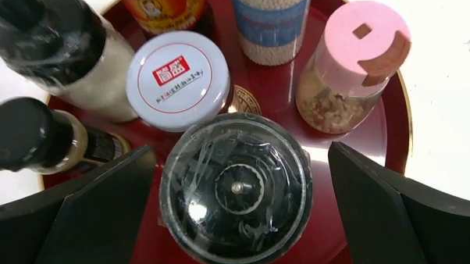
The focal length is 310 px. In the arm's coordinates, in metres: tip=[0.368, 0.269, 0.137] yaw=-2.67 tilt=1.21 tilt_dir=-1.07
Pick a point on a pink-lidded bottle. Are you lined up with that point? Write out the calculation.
Pink-lidded bottle: at (364, 44)
Going straight down, the gripper lands at: (240, 151)
Offset right in the picture ≈ 0.068 m
Offset up in the picture ≈ 0.055 m
Picture right, in the arm's axes = (cos(yaw), sin(yaw)) = (cos(-2.67), sin(-2.67)) = (-0.891, -0.454)
Picture up, in the arm's axes = (-sin(yaw), cos(yaw)) = (0.454, -0.891)
Move = offset right · picture right + offset up · picture up = 0.068 · (-0.891, -0.454) + 0.055 · (0.454, -0.891) = (-0.036, -0.080) m
Target = tip + move = (0.368, 0.269) + (-0.036, -0.080) = (0.332, 0.189) m
Length of the move = √((-0.036)² + (-0.080)²) = 0.088 m
Lined up (within 0.02 m)? 0.088 ≥ 0.02, so no
